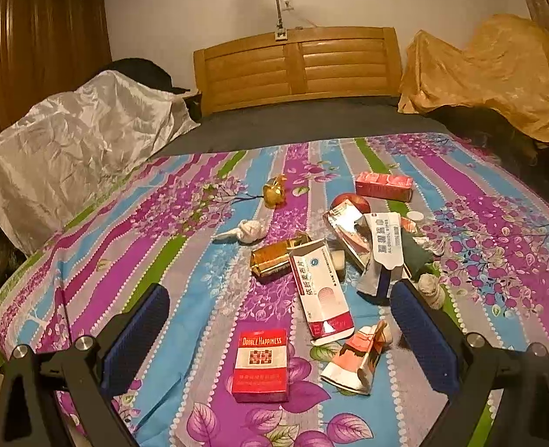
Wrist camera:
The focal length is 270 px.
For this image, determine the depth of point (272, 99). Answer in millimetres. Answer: 1781
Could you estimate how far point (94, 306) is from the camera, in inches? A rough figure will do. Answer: 15
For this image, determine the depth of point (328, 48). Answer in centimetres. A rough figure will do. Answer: 155
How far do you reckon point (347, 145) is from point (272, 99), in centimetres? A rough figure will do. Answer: 109
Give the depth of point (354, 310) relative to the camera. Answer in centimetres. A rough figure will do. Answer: 33
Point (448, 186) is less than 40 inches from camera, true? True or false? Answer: True
